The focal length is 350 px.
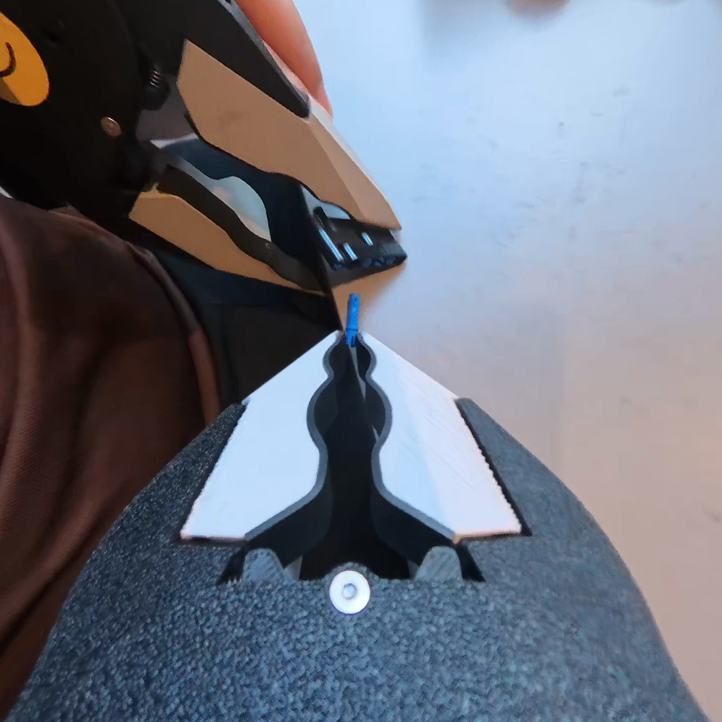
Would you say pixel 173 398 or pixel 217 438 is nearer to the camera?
pixel 217 438

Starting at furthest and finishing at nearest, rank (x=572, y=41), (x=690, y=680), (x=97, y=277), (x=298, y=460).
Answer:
(x=572, y=41) → (x=97, y=277) → (x=690, y=680) → (x=298, y=460)

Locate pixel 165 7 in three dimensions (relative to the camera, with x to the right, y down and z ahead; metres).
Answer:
(-0.055, -0.099, 0.099)

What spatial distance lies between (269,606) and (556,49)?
11.67 inches

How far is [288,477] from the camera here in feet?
0.240

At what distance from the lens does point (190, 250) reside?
6.39 inches

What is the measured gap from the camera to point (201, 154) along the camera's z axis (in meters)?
0.196

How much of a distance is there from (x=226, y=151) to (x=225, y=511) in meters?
0.126

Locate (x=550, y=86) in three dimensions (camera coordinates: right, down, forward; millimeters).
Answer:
(106, -153, 201)

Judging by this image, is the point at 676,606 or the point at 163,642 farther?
the point at 676,606

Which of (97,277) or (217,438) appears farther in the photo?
(97,277)

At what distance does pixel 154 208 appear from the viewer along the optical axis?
5.73 inches

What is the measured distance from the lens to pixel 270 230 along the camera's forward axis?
19.0cm

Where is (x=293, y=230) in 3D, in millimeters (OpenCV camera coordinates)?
(-37, -70, 187)

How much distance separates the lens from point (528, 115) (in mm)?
196

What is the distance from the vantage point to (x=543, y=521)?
0.217 ft

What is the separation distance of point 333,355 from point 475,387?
7.1cm

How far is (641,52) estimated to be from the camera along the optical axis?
20.7 centimetres

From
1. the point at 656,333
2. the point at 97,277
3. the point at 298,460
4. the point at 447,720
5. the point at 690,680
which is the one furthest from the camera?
the point at 97,277

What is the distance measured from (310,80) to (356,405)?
0.135 metres

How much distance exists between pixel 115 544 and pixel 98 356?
0.139 m

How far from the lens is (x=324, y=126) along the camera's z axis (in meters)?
0.128

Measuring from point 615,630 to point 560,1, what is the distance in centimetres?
31.8
